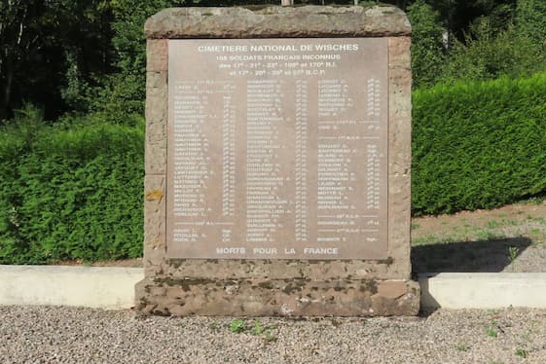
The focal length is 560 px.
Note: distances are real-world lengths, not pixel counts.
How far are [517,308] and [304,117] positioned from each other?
8.58 ft

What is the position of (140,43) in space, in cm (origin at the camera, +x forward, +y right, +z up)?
(2178, -476, 500)

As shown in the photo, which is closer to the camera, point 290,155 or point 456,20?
point 290,155

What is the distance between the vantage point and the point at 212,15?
525cm

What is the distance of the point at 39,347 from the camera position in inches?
173

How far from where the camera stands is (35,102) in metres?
28.4

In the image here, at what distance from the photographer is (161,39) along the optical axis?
5.29 m

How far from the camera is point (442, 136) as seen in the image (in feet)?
36.7

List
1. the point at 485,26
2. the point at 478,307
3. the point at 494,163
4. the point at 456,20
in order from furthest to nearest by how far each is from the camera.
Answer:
the point at 456,20 > the point at 485,26 > the point at 494,163 > the point at 478,307

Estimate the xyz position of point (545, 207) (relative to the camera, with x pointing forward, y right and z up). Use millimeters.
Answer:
(10901, 5491, -511)

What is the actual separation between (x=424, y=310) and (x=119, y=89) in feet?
61.5

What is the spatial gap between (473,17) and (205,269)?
28.6m

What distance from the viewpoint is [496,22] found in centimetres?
2588

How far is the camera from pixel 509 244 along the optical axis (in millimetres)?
8456

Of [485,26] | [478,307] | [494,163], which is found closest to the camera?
[478,307]

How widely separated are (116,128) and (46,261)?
241 cm

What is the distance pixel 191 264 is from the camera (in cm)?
515

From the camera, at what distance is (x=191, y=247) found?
5.17 metres

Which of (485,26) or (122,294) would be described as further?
(485,26)

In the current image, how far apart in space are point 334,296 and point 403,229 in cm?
85

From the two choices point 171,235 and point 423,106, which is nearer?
point 171,235

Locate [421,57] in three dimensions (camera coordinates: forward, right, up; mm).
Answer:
(17746, 4698, 3872)

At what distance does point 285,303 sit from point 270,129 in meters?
1.55
